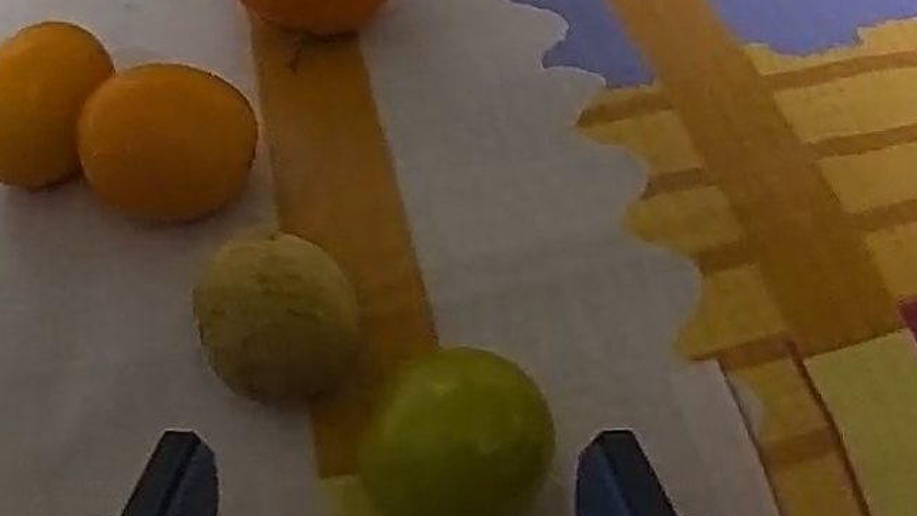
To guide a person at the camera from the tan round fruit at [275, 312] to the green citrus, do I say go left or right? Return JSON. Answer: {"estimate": "right"}
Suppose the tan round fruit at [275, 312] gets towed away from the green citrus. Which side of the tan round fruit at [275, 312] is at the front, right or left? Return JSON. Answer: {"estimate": "left"}
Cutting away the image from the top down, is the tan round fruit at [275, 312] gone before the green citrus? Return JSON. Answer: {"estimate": "yes"}
